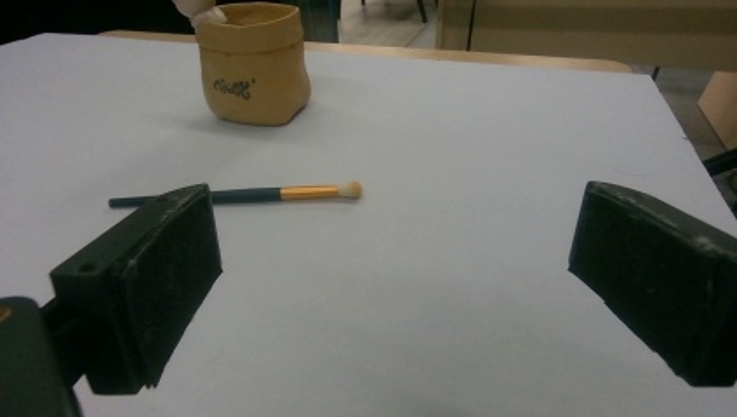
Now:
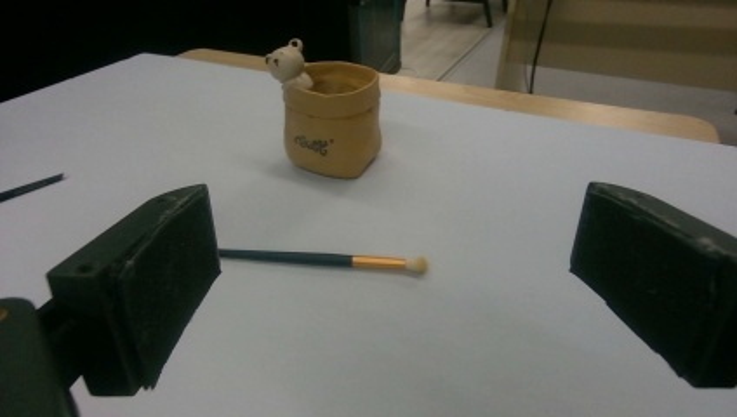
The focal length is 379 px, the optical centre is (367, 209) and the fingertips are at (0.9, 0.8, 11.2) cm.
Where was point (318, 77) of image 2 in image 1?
[234, 20]
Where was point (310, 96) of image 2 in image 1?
[223, 29]
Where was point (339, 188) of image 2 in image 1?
[267, 135]
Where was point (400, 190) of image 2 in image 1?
[332, 131]
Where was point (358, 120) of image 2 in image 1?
[280, 56]
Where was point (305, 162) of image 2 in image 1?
[227, 110]
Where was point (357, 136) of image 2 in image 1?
[280, 74]
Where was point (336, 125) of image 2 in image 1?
[256, 62]
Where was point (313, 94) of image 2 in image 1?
[227, 27]
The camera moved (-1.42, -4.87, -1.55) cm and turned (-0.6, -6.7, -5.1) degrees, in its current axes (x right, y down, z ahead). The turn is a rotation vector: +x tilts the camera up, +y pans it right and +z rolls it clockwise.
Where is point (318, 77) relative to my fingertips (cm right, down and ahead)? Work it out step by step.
In image 1: (234, 20)
Lens distortion: small
Corrected for the turn = (234, 20) rotated by (0.6, 6.7, 5.1) degrees = (298, 12)
Shift in y = 12 − 77 = -65 px
Pixels from centre = 12 − 209 = -197 px
Depth = (focal length × move down − pixels from centre × move ahead) ÷ shift = (379 × (-4.87) − (-197) × (-1.55)) ÷ (-65) = (-1845.73 − 305.35) ÷ (-65) = -2151.08 ÷ (-65) = 33.1 cm
Right of the camera = (x − centre x) × depth ÷ focal length = (318 − 367) × 33.1 ÷ 379 = -4.3 cm
Down from the camera = (y − centre y) × depth ÷ focal length = (77 − 209) × 33.1 ÷ 379 = -11.5 cm
Offset = (right, down, depth) − fingertips = (-4.3, -11.5, 33.1) − (0.9, 0.8, 11.2) = (-5.2, -12.3, 21.9) cm
Between the fingers? no
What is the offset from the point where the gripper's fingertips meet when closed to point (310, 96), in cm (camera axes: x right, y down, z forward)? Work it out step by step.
In image 1: (223, 29)
Lens distortion: small
Corrected for the turn = (223, 29) rotated by (0.6, 6.7, 5.1) degrees = (287, 20)
Shift in y = 20 − 96 = -76 px
Pixels from centre = 20 − 209 = -189 px
Depth = (focal length × move down − pixels from centre × move ahead) ÷ shift = (379 × (-4.87) − (-189) × (-1.55)) ÷ (-76) = (-1845.73 − 292.95) ÷ (-76) = -2138.68 ÷ (-76) = 28.1 cm
Right of the camera = (x − centre x) × depth ÷ focal length = (310 − 367) × 28.1 ÷ 379 = -4.2 cm
Down from the camera = (y − centre y) × depth ÷ focal length = (96 − 209) × 28.1 ÷ 379 = -8.4 cm
Offset = (right, down, depth) − fingertips = (-4.2, -8.4, 28.1) − (0.9, 0.8, 11.2) = (-5.1, -9.2, 16.9) cm
Between the fingers? no
